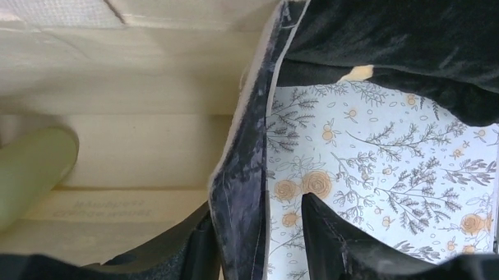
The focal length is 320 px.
how much left or right till im lined up with the pale green bottle at x=37, y=160
No need to be exact. -> left 9 inches
how far in front of the tool tip is the black cloth at x=441, y=19, along the approach
No need to be exact. -> 6 inches
how far forward must the claw go to be level with the pale green bottle at x=37, y=160
No need to be exact. -> 5 inches
What's the lateral misalignment of the black cloth at x=441, y=19 relative to the jaws? No need to be exact. -> right 5 inches
